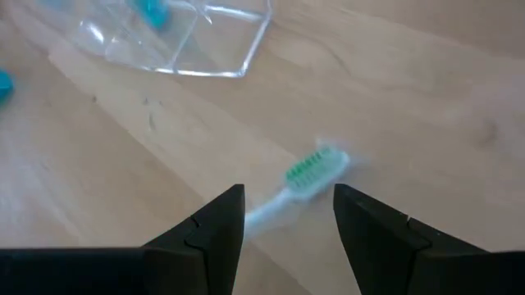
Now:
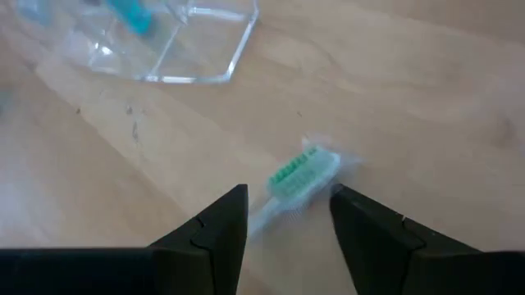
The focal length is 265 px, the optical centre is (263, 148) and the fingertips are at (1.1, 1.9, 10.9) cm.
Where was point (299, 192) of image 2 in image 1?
[312, 184]
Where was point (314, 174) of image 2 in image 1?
[326, 171]
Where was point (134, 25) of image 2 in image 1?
[150, 18]
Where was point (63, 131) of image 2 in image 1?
[80, 117]
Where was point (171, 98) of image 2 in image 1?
[187, 91]
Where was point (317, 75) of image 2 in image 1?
[328, 76]
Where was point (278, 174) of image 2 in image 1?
[292, 170]
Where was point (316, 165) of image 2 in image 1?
[328, 163]
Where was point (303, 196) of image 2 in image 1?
[316, 187]
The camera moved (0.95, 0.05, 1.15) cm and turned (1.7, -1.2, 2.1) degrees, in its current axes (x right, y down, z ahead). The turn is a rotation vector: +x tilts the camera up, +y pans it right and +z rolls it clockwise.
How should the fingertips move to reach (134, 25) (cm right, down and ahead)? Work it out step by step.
In image 1: (150, 18)
Lens distortion: small
With the camera's turn undone = (150, 18) rotated by (-1.7, 1.2, -2.1) degrees = (154, 33)
Parallax in x = 154 - 134 = 20 px
Pixels from centre = 154 - 263 = -109 px
Depth = (focal length · move right - pixels from centre · move ahead) / parallax = (265 · 0.95 - (-109) · 1.15) / 20 = (251.75 - (-125.35)) / 20 = 377.1 / 20 = 18.9 cm
Right of the camera ≈ -9.3 cm
Down from the camera ≈ -8.9 cm
From the fingertips = (right, down, depth) - fingertips = (-9.3, -8.9, 18.9) - (1.1, 1.9, 10.9) = (-10.4, -10.8, 8.0) cm
Between the fingers? no
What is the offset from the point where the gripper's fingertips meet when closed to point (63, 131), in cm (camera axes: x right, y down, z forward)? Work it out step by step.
In image 1: (80, 117)
Lens distortion: small
With the camera's turn undone = (80, 117) rotated by (-1.7, 1.2, -2.1) degrees = (88, 132)
Parallax in x = 88 - 63 = 25 px
Pixels from centre = 88 - 263 = -175 px
Depth = (focal length · move right - pixels from centre · move ahead) / parallax = (265 · 0.95 - (-175) · 1.15) / 25 = (251.75 - (-201.25)) / 25 = 453 / 25 = 18.1 cm
Right of the camera = (x - centre x) · depth / focal length = (63 - 263) · 18.1 / 265 = -13.7 cm
Down from the camera = (y - centre y) · depth / focal length = (131 - 148) · 18.1 / 265 = -1.2 cm
From the fingertips = (right, down, depth) - fingertips = (-13.7, -1.2, 18.1) - (1.1, 1.9, 10.9) = (-14.8, -3.1, 7.2) cm
Between the fingers? no
